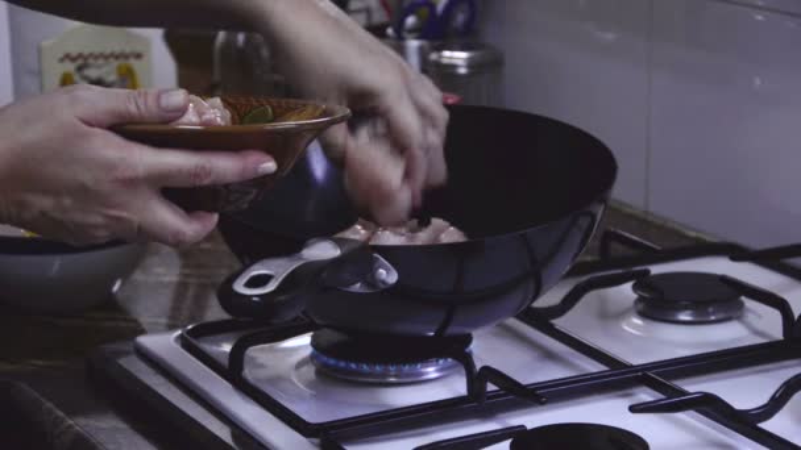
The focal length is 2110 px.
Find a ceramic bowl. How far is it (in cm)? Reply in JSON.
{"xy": [241, 136], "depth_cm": 134.1}
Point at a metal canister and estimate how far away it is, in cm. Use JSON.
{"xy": [468, 71], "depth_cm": 212.4}
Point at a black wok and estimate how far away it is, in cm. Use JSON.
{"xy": [428, 284], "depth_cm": 146.6}
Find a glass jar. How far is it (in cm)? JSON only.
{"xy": [245, 66], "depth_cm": 216.7}
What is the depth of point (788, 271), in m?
1.77
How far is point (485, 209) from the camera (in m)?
1.79
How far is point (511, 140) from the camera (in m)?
1.78
